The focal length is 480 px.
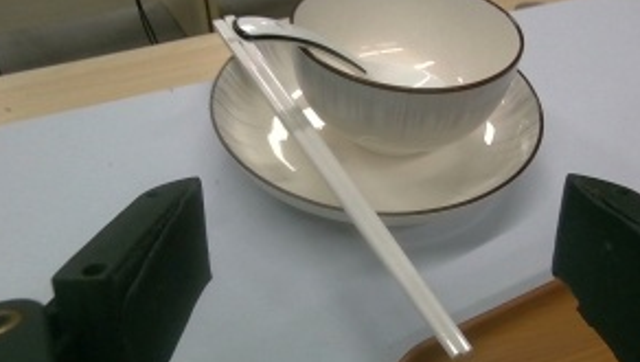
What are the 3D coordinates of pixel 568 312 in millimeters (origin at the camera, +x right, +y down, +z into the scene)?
(104, 55, 195)

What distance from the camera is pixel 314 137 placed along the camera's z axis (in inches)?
8.81

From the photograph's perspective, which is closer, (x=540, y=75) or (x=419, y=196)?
(x=419, y=196)

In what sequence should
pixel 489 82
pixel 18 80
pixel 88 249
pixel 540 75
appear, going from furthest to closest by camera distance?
pixel 18 80, pixel 540 75, pixel 489 82, pixel 88 249

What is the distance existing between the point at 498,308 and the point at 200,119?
0.199m

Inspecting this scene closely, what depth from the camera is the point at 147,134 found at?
11.07 inches

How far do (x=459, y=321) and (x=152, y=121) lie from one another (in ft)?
0.680

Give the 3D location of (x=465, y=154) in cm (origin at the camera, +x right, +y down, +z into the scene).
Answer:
(8.2, -1.5, 26.3)

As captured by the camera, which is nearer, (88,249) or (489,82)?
(88,249)

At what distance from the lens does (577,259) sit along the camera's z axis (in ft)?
0.285

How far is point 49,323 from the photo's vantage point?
0.204 ft

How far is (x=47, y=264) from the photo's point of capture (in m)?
0.217

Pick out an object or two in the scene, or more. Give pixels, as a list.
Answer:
- chopsticks (343, 178)

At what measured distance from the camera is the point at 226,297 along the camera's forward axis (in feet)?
0.677

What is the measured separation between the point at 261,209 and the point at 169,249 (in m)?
0.162

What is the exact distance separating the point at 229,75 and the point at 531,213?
0.600ft

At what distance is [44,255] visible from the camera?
0.722ft

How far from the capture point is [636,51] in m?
0.354
